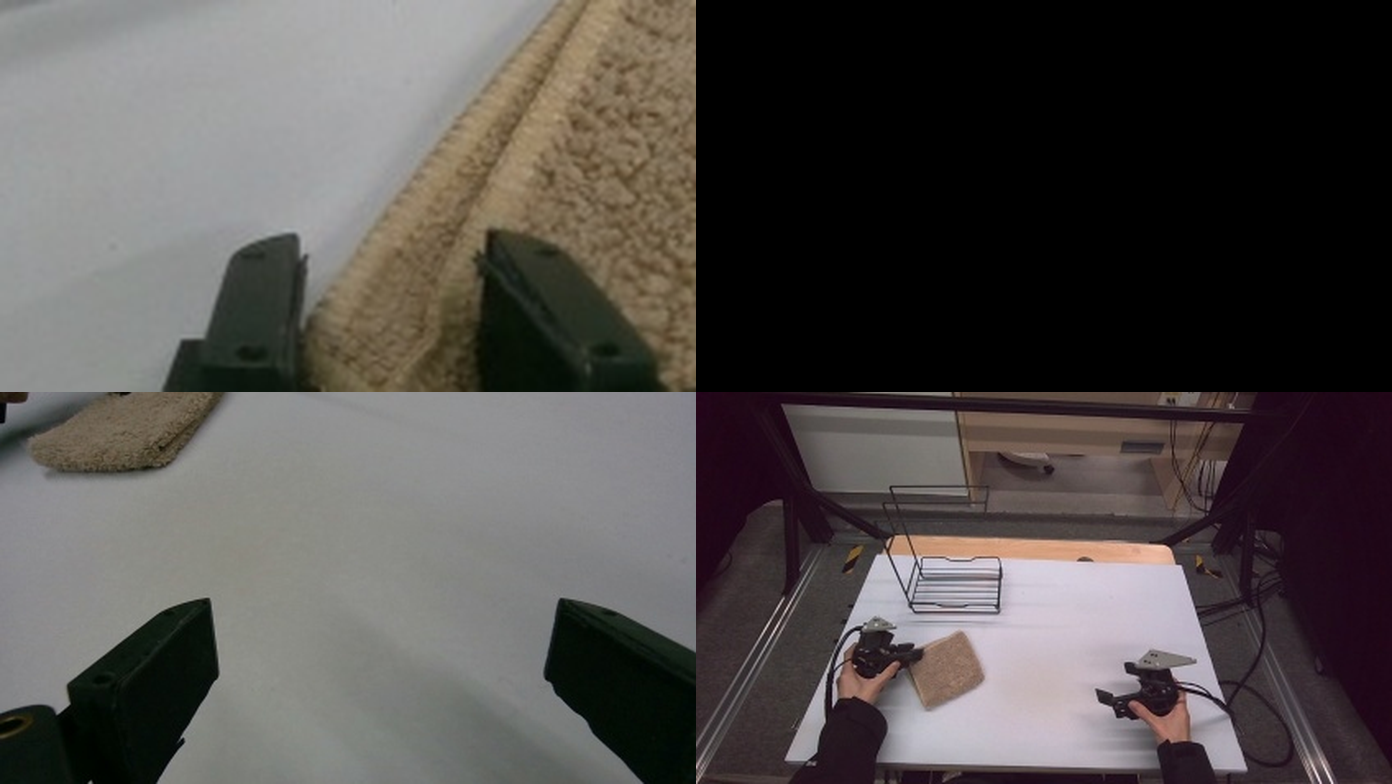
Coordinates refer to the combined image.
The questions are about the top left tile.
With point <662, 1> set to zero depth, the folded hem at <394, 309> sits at -4.5cm.
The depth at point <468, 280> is 9.7cm.
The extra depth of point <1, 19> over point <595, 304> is 5.0cm.
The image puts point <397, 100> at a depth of 13.6cm.
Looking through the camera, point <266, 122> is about 12.9cm away.
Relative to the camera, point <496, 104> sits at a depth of 11.9cm.
